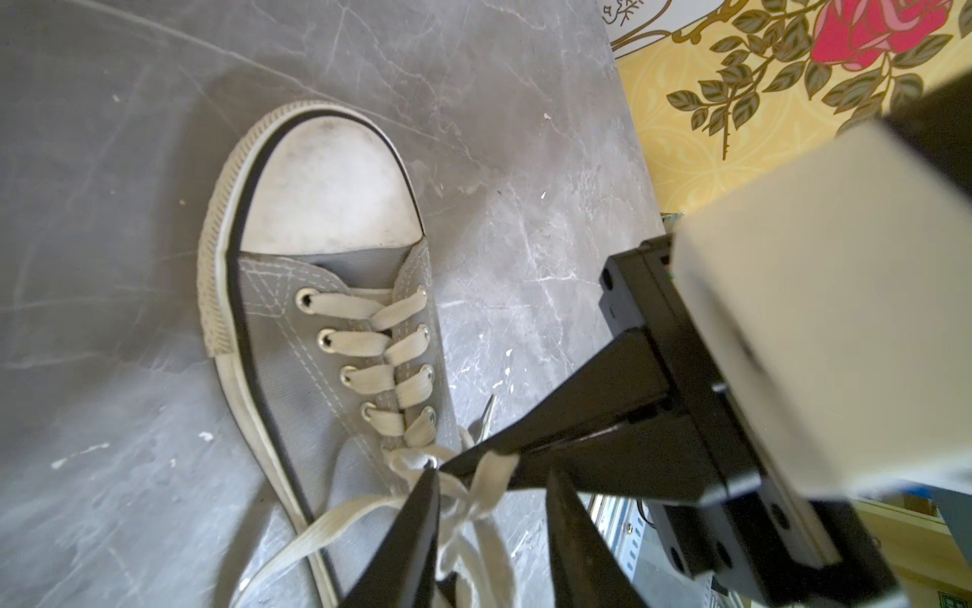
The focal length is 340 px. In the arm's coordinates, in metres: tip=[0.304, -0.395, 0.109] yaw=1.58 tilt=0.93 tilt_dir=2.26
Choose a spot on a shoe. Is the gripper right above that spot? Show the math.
Shoe: at (316, 337)
Spot straight below the gripper: (394, 441)
Offset right in the image: about -0.024 m
Offset up in the image: about 0.037 m
Image right, in the arm's axes = (cos(yaw), sin(yaw)) = (cos(1.58), sin(1.58)) = (-0.009, 1.000)
Image up, in the arm's axes = (-sin(yaw), cos(yaw)) = (-1.000, -0.009)
Move = offset right * image right + offset up * image up = -0.024 * (-0.009, 1.000) + 0.037 * (-1.000, -0.009) = (-0.037, -0.024) m
New position = tip + move = (0.304, -0.395) + (-0.037, -0.024) = (0.267, -0.419) m
Length of the move = sqrt((-0.037)^2 + (-0.024)^2) = 0.044 m
Lined up (within 0.02 m)? 0.044 >= 0.02, so no
